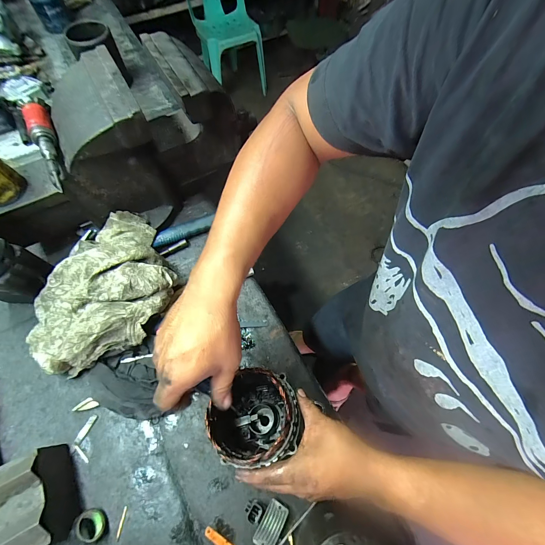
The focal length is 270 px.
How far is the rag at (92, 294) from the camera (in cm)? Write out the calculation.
Edges: (31, 356), (155, 232)
Real size ≈ 32.1 cm
Apparent size = √((155 - 31)² + (356 - 232)²) = 175 px
Depth = focal length × real size / apparent size = 270 × 32.1 / 175 = 49.5 cm
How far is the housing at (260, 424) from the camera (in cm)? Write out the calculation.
Edges: (253, 367), (253, 469)
Real size ≈ 15.8 cm
Apparent size = 469 - 367 = 102 px
Depth = focal length × real size / apparent size = 270 × 15.8 / 102 = 41.8 cm
